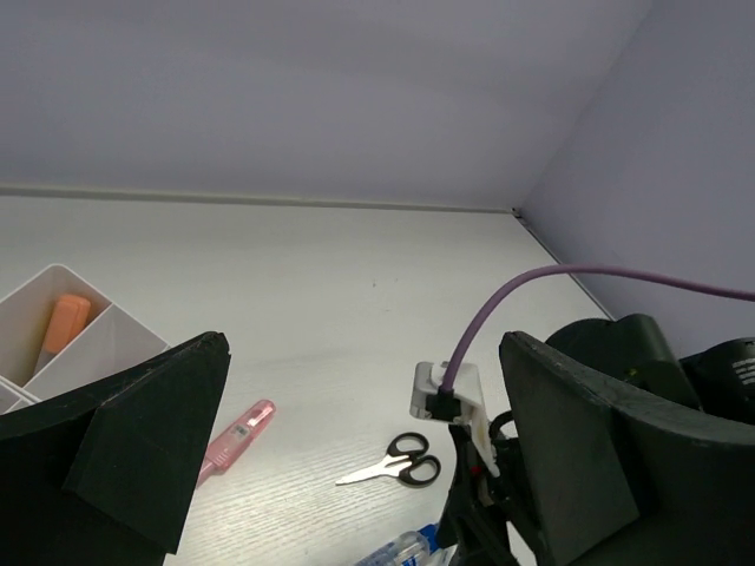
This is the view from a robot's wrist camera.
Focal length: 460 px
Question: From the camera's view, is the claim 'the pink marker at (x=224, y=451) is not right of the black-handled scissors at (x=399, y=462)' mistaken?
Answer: no

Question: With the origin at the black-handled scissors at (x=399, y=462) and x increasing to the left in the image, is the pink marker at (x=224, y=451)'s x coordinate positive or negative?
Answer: positive

